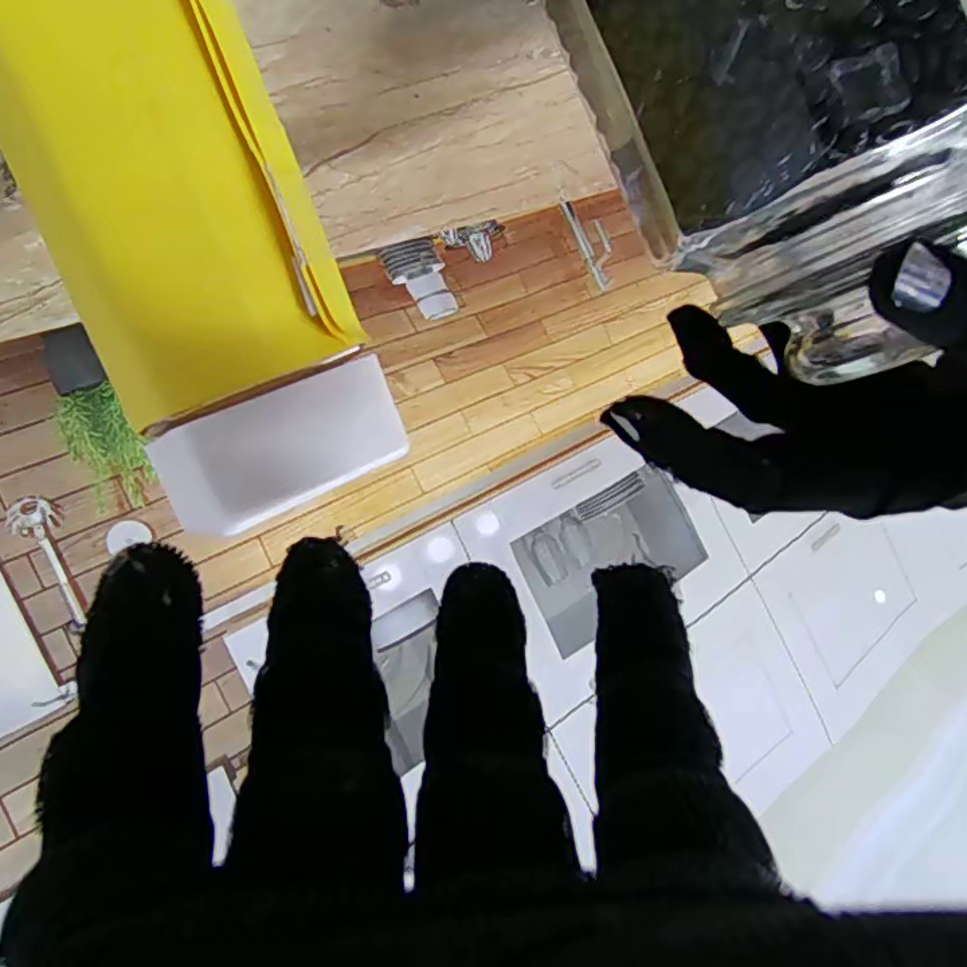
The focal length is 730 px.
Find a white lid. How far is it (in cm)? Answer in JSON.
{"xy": [280, 455], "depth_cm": 19.1}
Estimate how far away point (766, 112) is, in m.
0.199
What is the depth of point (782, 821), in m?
0.761
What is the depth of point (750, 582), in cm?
82.8
